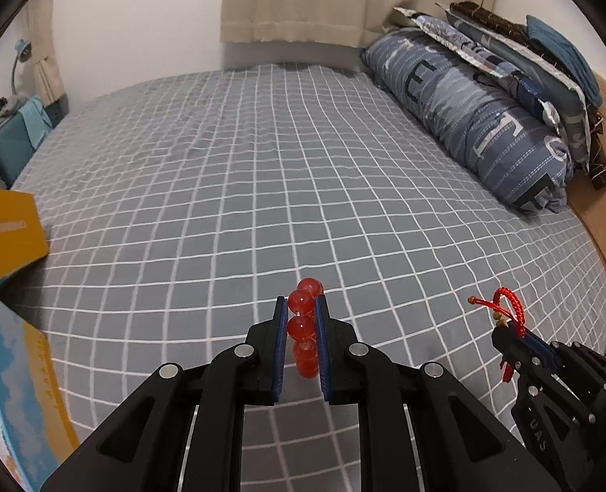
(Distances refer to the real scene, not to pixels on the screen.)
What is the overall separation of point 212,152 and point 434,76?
2.104 ft

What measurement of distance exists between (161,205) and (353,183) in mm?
331

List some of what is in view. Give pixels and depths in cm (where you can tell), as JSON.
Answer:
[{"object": "red bead bracelet", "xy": [302, 328]}, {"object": "grey checked bedsheet", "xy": [262, 185], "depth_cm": 39.3}, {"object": "yellow box", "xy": [8, 228]}, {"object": "cord bracelet", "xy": [508, 304]}]

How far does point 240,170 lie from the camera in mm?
420

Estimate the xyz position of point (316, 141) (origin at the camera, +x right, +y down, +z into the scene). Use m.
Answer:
(0.030, -0.237, 0.518)

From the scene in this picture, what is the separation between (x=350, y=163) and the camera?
0.466 meters

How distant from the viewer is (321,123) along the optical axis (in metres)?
0.585

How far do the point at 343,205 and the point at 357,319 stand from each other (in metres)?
0.189

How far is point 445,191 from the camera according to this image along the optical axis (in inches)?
16.95

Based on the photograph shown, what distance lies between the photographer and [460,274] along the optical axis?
0.956 ft

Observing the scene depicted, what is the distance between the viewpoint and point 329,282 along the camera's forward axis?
10.90 inches

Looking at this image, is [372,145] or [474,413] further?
[372,145]

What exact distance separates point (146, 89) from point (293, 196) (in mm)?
856

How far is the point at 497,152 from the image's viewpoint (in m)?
0.385

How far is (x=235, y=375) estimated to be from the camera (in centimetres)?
6.1

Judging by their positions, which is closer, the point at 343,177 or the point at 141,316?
the point at 141,316

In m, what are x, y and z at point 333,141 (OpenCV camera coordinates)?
(0.070, -0.242, 0.525)

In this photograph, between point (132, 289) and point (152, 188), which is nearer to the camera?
point (132, 289)
